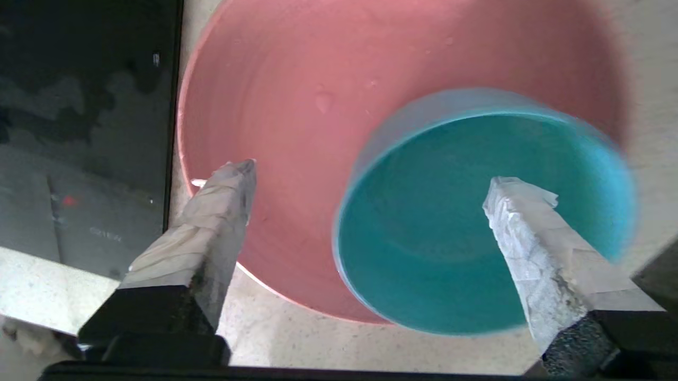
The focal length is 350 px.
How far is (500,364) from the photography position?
267 millimetres

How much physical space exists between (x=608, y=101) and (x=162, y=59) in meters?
0.211

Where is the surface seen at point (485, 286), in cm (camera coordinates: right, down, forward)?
(7.3, 4.6, 17.7)

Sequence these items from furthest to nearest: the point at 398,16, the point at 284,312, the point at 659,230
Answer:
1. the point at 284,312
2. the point at 659,230
3. the point at 398,16

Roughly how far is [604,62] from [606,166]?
0.047 meters

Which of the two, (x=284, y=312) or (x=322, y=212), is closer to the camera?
(x=322, y=212)

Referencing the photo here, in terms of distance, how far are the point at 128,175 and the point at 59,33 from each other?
0.077 m

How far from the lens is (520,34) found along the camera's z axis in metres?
0.146

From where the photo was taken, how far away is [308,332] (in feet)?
0.884

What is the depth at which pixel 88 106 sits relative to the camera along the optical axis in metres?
0.180

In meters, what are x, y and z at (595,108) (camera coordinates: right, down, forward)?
(0.116, -0.041, 0.159)

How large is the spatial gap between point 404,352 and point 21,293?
31.4 centimetres

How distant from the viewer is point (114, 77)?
0.560 feet

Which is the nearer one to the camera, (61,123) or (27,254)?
(61,123)

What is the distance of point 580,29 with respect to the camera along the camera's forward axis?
14.5cm

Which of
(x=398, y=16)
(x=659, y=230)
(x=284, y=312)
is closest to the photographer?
(x=398, y=16)

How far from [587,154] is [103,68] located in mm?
231

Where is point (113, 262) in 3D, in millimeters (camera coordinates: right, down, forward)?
(-162, 46, 238)

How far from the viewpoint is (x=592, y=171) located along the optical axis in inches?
5.95

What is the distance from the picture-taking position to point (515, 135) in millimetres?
166

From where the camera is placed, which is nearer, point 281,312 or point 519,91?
point 519,91

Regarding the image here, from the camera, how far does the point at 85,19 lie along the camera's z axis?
15.7cm

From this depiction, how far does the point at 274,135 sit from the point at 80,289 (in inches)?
8.78
